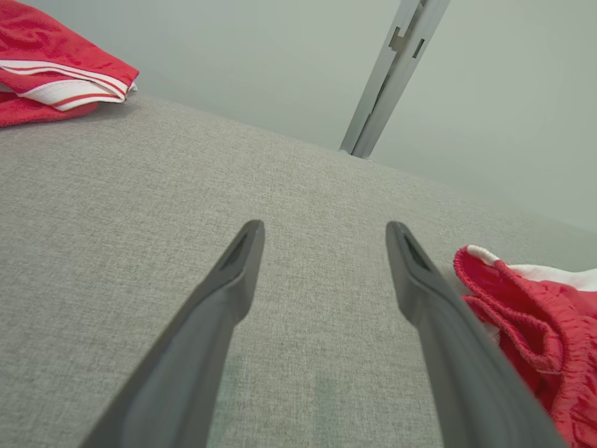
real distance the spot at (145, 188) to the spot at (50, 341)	11.5 cm
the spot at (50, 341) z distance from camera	14.0 cm
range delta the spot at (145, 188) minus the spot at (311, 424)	7.7 cm
